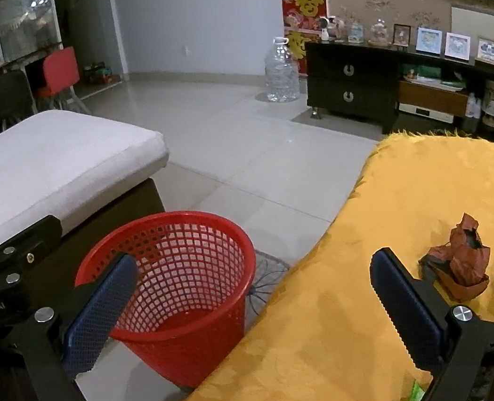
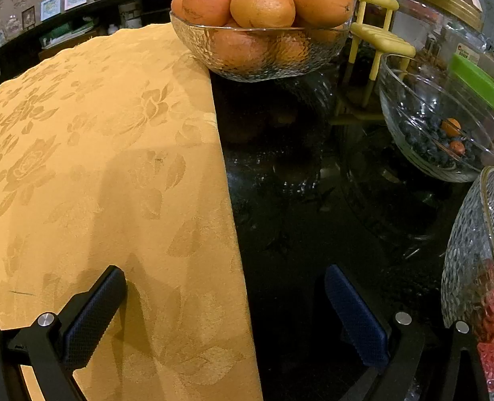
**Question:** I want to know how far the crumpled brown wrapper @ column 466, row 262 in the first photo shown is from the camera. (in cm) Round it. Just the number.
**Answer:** 21

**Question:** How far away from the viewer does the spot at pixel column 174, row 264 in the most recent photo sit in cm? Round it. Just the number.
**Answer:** 11

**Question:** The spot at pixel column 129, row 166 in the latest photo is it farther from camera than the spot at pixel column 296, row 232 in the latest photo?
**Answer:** Yes.

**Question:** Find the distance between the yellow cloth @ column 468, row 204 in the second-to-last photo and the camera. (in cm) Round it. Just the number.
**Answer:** 33

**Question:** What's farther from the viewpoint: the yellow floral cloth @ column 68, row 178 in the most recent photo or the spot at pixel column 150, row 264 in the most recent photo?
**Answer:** yellow floral cloth @ column 68, row 178 in the most recent photo

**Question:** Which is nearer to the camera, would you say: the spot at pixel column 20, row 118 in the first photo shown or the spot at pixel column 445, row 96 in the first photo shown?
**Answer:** spot at pixel column 445, row 96 in the first photo shown

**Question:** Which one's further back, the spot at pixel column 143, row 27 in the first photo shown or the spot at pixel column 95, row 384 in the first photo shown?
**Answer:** spot at pixel column 143, row 27 in the first photo shown

